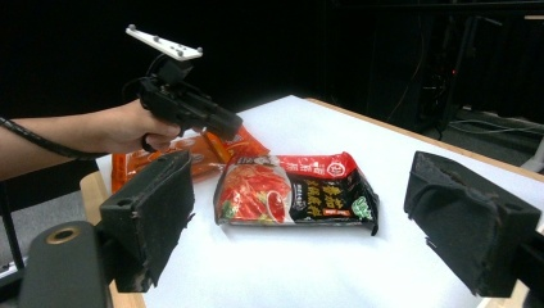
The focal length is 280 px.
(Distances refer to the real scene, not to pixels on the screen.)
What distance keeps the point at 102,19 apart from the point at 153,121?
869 millimetres

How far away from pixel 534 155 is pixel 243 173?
1719mm

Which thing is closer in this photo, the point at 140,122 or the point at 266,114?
the point at 140,122

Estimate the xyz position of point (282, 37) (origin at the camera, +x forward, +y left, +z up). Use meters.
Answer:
(1.478, -0.061, 0.614)

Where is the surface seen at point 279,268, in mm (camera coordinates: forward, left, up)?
(303, -8, -126)

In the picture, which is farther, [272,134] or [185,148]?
[272,134]

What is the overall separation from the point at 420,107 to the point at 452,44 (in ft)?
1.944

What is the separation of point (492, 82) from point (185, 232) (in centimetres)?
225.0

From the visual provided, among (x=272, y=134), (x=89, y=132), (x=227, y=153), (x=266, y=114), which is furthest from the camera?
(x=266, y=114)

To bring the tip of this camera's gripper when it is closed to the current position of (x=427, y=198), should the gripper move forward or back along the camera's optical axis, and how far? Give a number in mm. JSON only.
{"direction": "back", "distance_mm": 28}

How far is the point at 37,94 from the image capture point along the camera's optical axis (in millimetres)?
965

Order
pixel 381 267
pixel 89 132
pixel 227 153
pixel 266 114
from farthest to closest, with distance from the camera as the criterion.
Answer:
pixel 266 114 → pixel 227 153 → pixel 89 132 → pixel 381 267

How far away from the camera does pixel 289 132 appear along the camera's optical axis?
585mm

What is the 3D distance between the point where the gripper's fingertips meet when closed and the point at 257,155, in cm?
33.4

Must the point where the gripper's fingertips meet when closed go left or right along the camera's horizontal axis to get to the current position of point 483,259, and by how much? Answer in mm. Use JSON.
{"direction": "right", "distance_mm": 42}

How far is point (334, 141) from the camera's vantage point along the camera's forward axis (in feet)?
1.754

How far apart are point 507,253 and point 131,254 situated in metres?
0.088

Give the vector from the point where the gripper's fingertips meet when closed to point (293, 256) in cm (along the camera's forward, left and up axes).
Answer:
(20.4, -1.6, -11.0)

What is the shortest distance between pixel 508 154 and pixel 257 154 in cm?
168.5

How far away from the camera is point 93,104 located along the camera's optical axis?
1066 millimetres

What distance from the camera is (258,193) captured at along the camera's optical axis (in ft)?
1.187

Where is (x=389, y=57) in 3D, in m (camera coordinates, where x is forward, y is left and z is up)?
(1.450, -0.616, 0.503)

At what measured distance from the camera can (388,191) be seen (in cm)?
39.8

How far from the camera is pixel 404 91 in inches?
61.09

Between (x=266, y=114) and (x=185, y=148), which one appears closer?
(x=185, y=148)

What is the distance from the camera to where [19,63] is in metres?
0.904

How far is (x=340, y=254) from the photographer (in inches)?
12.28
